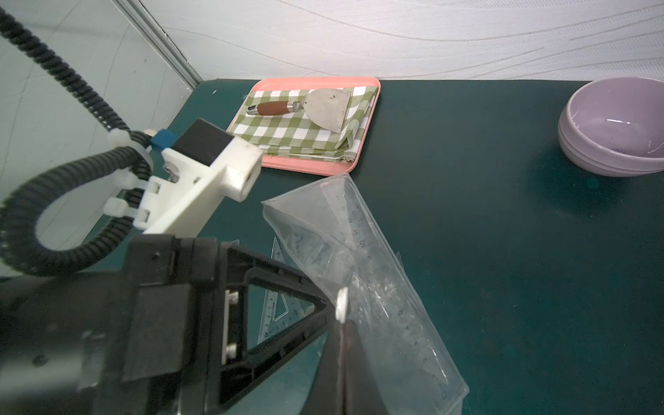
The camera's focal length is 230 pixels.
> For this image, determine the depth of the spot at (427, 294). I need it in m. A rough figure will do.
About 0.28 m
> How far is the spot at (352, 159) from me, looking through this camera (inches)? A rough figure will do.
About 15 in
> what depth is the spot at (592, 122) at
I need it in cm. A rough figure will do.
About 30 cm
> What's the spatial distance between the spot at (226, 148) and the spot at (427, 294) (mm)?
About 257 mm
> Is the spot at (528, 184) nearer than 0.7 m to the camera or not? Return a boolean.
True
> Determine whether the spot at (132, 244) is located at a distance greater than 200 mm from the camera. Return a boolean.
False
